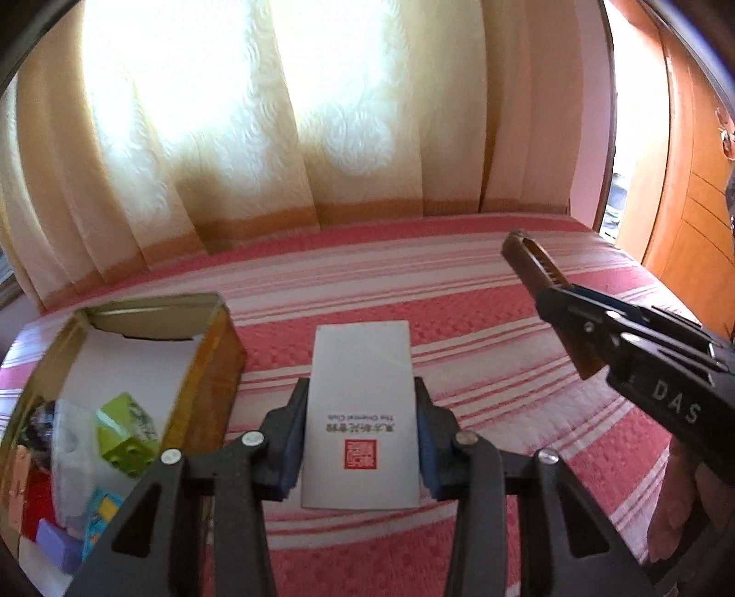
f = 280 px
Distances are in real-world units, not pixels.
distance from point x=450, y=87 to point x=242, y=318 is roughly 0.38 m
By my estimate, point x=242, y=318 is 0.23 m from the camera.
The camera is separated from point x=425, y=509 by 0.11 m.
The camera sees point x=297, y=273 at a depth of 0.29 m.
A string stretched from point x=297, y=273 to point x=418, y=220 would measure 0.20 m.
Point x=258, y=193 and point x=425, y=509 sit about 0.35 m from each other.
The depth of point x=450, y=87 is 0.27 m.
